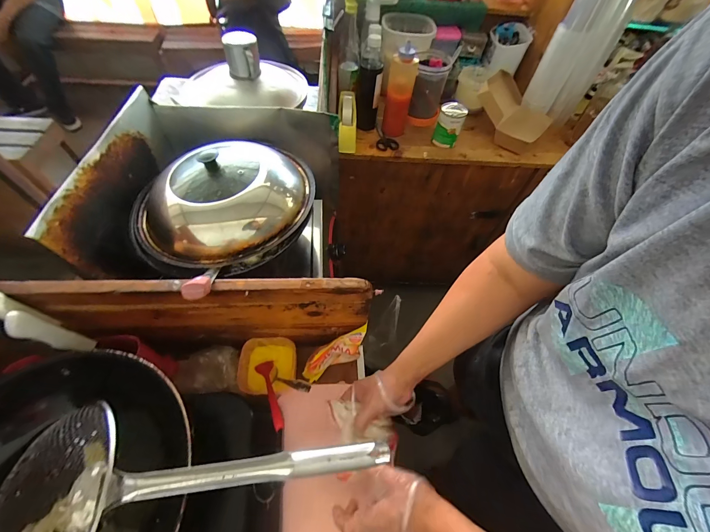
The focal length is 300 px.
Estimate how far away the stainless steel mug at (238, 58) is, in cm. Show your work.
Edges: (241, 30), (241, 80)
Real size ≈ 12.4 cm
Size in the image = 80 − 30 = 50 px
Distance = focal length × real size ÷ size in the image = 300 × 12.4 ÷ 50 = 74.4 cm
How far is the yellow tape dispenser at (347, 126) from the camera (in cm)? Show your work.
Edges: (347, 90), (347, 153)
Real size ≈ 18.2 cm
Size in the image = 153 − 90 = 63 px
Distance = focal length × real size ÷ size in the image = 300 × 18.2 ÷ 63 = 86.7 cm
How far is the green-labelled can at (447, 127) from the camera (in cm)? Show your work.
Edges: (457, 101), (439, 147)
Real size ≈ 14.0 cm
Size in the image = √((457 − 439)² + (147 − 101)²) = 49 px
Distance = focal length × real size ÷ size in the image = 300 × 14.0 ÷ 49 = 85.7 cm
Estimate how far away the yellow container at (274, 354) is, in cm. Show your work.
Edges: (237, 365), (296, 365)
Real size ≈ 11.2 cm
Size in the image = 296 − 237 = 59 px
Distance = focal length × real size ÷ size in the image = 300 × 11.2 ÷ 59 = 56.9 cm
